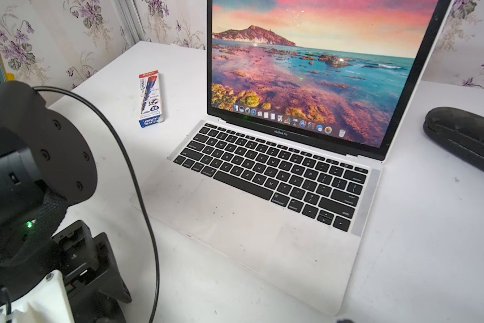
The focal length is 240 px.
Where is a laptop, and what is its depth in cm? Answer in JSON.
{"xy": [266, 183], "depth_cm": 35.2}
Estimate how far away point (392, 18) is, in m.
0.266
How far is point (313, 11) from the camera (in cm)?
30.5
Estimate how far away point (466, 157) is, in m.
0.314
